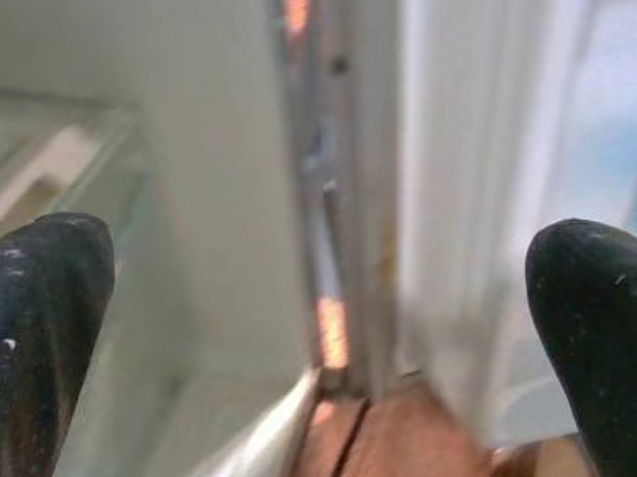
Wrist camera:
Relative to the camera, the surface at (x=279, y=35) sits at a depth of 28.5 centimetres.
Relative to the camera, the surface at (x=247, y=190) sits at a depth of 35.9 centimetres.
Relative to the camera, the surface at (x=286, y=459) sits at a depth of 43.1 centimetres.
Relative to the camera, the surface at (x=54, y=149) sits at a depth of 28.9 centimetres.
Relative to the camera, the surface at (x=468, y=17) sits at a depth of 24.3 centimetres.
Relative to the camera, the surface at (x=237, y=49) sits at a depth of 29.4 centimetres.
